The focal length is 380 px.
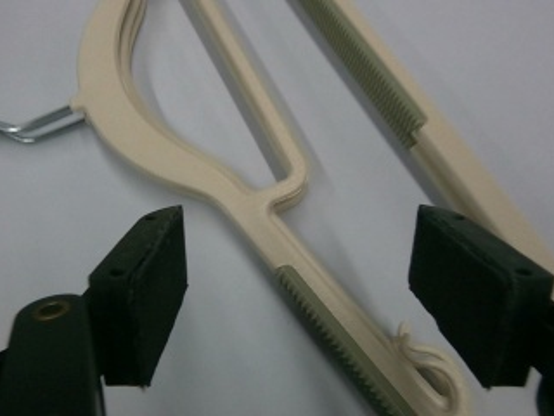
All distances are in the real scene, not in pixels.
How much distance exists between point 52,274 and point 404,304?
0.440 feet

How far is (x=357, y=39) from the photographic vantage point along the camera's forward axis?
0.586ft

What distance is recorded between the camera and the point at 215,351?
0.132 meters

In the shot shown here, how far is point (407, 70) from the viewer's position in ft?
0.602

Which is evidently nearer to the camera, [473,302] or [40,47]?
[473,302]

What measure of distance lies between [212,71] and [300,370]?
0.462ft

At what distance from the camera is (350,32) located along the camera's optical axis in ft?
0.591

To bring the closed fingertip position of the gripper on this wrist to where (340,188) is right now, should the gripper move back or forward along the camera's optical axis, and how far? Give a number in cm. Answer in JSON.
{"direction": "forward", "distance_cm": 4.6}

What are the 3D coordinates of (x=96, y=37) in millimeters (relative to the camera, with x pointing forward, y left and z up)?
(184, 90, 85)

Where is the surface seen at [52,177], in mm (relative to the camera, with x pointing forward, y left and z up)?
(160, 98, 13)

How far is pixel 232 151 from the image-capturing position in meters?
0.166

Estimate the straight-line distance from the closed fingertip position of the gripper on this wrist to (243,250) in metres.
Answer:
0.041

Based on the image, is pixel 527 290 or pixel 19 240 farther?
pixel 19 240

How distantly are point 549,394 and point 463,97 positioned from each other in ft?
0.476

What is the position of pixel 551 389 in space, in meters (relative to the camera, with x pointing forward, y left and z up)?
(0.065, -0.047, -0.031)

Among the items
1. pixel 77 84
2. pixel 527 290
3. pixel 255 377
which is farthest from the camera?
pixel 77 84

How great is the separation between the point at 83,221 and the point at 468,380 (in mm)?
156

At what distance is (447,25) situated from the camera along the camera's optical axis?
7.73 inches

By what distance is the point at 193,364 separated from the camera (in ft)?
0.427

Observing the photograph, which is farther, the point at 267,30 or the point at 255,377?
the point at 267,30

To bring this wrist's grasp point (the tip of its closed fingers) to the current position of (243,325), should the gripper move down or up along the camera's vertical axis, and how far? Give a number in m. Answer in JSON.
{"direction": "down", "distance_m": 0.036}

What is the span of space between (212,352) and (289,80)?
0.416 ft

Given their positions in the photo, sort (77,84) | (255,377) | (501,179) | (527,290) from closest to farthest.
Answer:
(527,290), (255,377), (501,179), (77,84)

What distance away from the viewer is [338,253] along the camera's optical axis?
147 mm

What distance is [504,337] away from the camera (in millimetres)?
70

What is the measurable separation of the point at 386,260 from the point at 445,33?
12.7cm

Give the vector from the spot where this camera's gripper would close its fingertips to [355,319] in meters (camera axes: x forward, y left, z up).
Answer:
(0.020, -0.022, -0.033)
